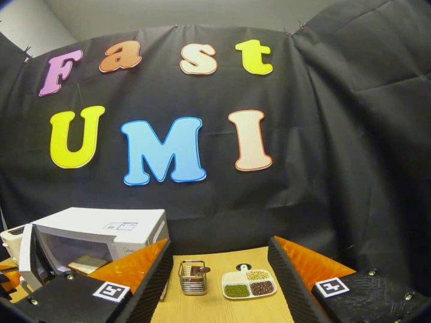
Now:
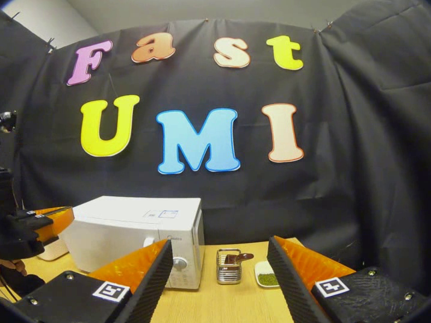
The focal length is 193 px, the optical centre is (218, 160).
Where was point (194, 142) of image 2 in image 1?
[159, 152]
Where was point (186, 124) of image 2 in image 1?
[151, 134]
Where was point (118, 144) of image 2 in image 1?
[84, 155]
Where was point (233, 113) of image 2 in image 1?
[197, 122]
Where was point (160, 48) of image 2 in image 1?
[127, 57]
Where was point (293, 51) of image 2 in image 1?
[263, 55]
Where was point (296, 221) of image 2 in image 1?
[267, 230]
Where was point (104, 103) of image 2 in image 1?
[71, 114]
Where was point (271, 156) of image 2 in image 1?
[238, 164]
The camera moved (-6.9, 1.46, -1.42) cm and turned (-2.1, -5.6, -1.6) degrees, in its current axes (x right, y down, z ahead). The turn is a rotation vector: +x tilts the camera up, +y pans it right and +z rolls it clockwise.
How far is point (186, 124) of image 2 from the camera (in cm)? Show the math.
Same point in image 1: (151, 134)
Lens distortion: too large to triangulate
Estimated depth ≈ 81.3 cm
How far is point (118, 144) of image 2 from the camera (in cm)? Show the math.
Same point in image 1: (84, 155)
Lens distortion: too large to triangulate
Estimated depth ≈ 76.3 cm
